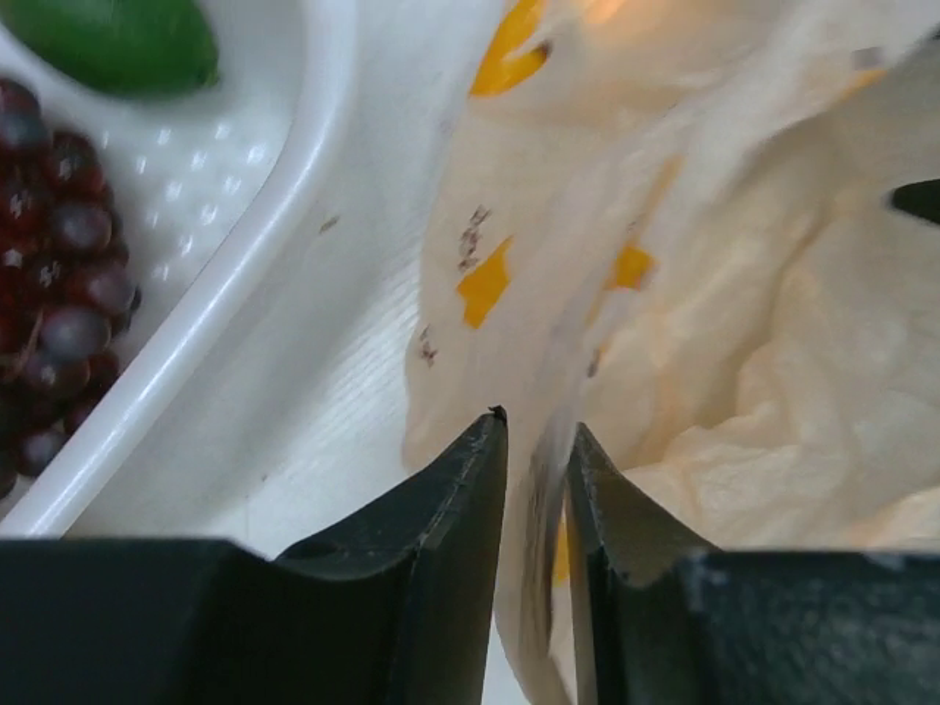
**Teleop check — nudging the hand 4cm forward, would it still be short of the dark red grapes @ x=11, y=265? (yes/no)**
yes

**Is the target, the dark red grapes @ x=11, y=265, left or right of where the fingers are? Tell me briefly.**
Easy: left.

